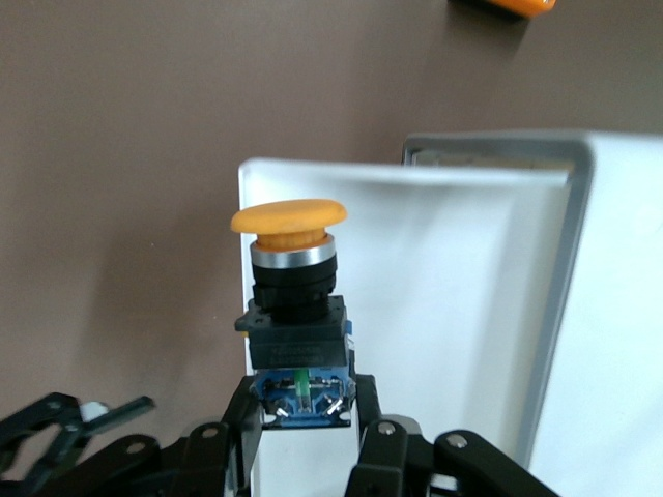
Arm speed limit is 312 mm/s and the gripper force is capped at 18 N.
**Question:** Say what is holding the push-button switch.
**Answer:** The black gripper fingers

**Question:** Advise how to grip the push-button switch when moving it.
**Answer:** Hold it firmly by its body and avoid pressing the mushroom-shaped cap.

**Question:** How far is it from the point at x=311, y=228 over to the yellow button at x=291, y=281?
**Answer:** 1.9 cm

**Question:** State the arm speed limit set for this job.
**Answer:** 312 mm/s

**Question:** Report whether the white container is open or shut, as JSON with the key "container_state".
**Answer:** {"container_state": "open"}

